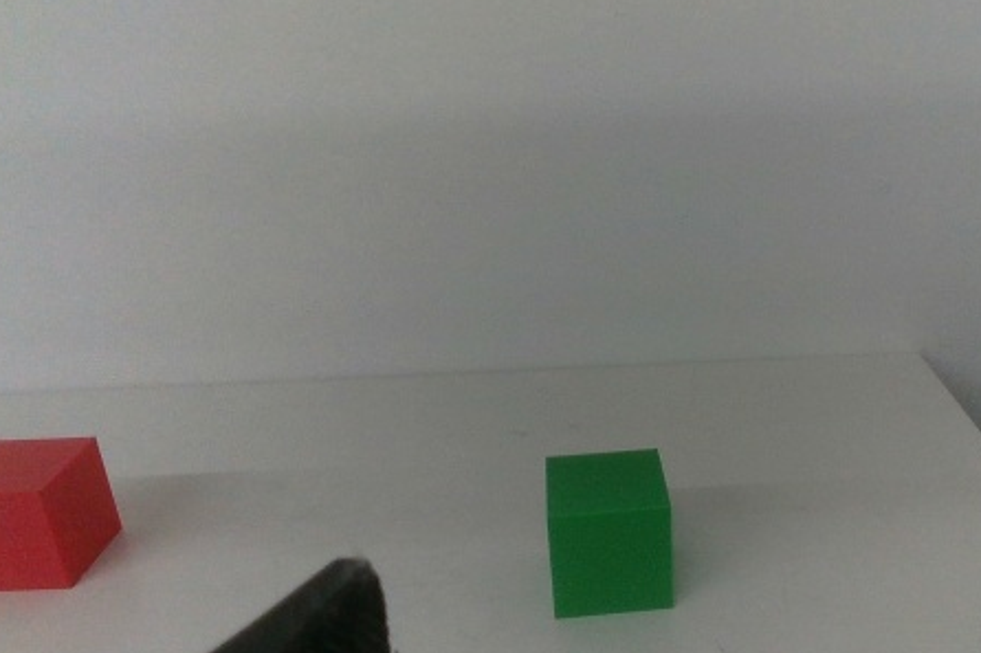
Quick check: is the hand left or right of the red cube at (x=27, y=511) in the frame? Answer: right
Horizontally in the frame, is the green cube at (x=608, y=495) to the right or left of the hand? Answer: left
